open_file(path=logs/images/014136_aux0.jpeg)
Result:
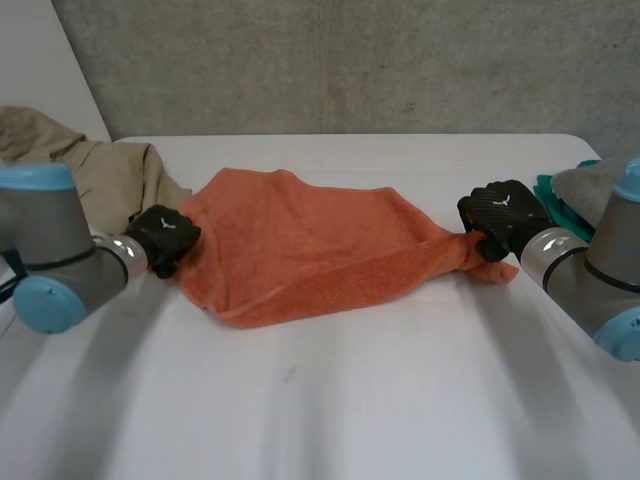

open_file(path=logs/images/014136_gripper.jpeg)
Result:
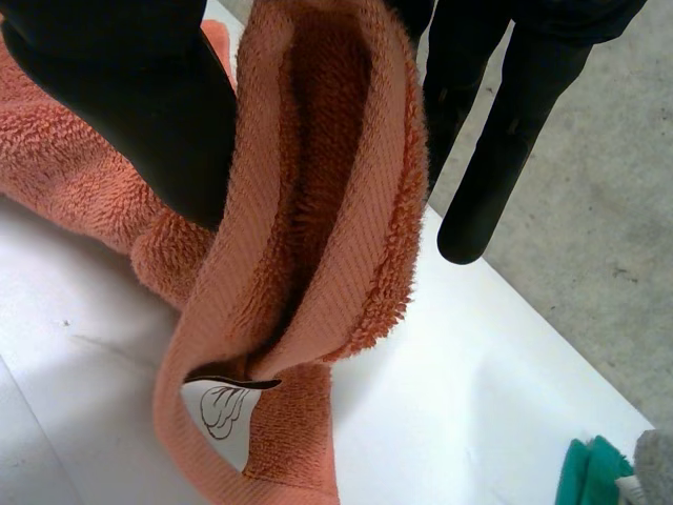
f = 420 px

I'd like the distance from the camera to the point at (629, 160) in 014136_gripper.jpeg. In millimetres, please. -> 477 millimetres
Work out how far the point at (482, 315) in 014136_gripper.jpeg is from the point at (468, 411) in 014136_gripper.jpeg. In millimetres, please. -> 159 millimetres
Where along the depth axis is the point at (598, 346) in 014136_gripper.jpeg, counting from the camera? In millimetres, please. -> 524 millimetres
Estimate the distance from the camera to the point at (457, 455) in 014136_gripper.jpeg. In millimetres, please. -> 242 millimetres
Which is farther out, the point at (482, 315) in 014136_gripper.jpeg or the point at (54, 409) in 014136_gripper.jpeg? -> the point at (482, 315) in 014136_gripper.jpeg
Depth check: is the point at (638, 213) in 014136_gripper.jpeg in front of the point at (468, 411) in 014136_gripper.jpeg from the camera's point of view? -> no
